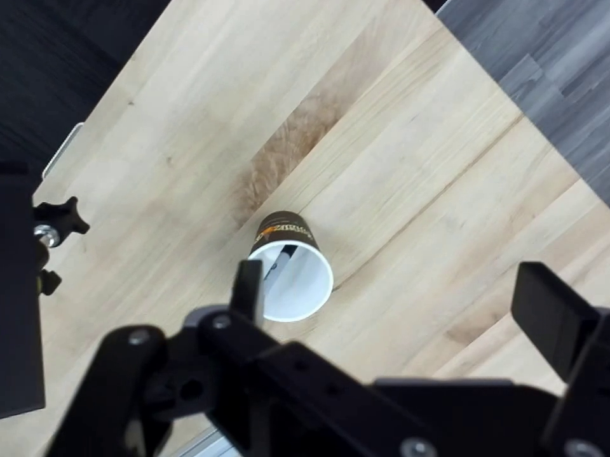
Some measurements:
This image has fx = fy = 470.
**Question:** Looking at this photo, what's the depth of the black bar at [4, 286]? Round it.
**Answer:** ~28 centimeters

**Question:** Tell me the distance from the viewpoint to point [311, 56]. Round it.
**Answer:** ~46 centimeters

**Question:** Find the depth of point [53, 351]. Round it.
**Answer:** ~59 centimeters

